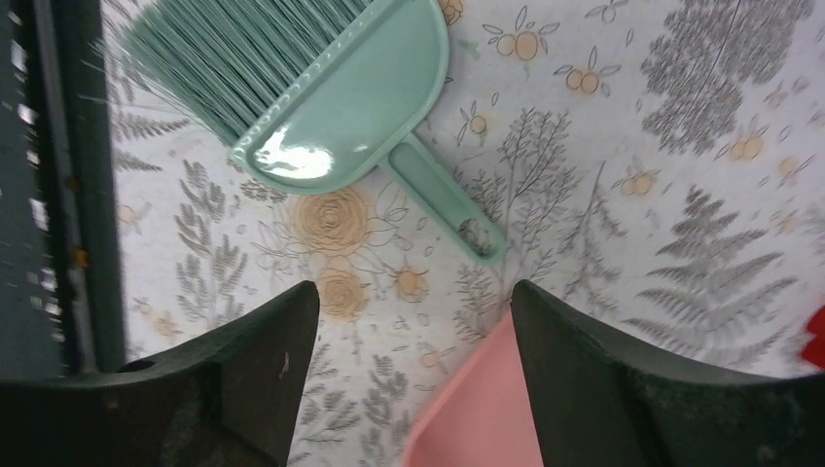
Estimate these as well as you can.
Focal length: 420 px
The actual length of the brush handle near column 411, row 164 is close to 8.1 centimeters.
In camera coordinates, the pink dustpan near column 474, row 430 has a depth of 25.4 centimeters.
For the brush handle near column 411, row 164, the width is 2.1 centimeters.
The 3D distance between the pink dustpan near column 474, row 430 and the brush handle near column 411, row 164 comes to 16.3 centimeters.
